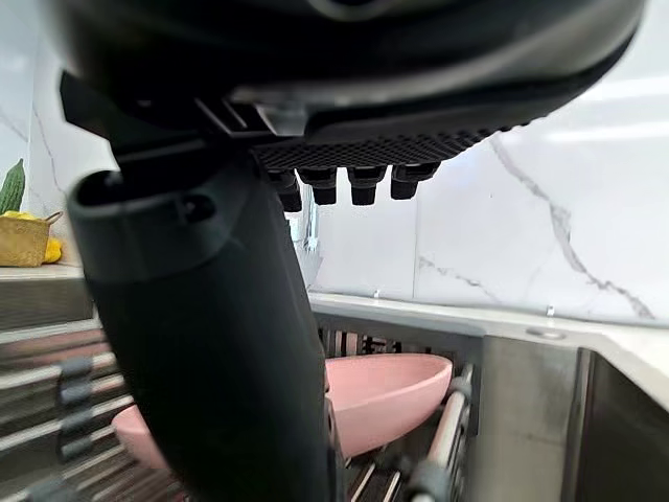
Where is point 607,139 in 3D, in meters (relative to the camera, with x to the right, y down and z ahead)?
(0.296, -0.129, 0.346)

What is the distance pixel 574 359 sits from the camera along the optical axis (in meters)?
0.221

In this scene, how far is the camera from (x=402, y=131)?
6.1cm

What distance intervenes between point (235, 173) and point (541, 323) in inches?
14.95

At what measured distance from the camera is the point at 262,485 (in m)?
0.066

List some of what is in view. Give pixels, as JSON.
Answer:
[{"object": "plate", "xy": [387, 391]}]

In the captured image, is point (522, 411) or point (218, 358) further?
point (522, 411)

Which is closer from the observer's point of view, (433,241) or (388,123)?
(388,123)

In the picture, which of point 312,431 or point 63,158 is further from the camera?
point 63,158

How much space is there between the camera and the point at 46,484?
201 millimetres

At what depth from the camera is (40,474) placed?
20.3 centimetres

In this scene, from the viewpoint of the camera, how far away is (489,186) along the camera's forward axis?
0.396 meters

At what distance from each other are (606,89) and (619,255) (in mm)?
186

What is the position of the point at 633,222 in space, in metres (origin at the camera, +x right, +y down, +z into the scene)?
(0.316, -0.036, 0.336)

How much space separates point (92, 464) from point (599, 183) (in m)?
0.545

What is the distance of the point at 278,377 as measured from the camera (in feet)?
0.201

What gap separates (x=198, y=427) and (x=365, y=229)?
16.51 inches

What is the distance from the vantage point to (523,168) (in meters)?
0.380
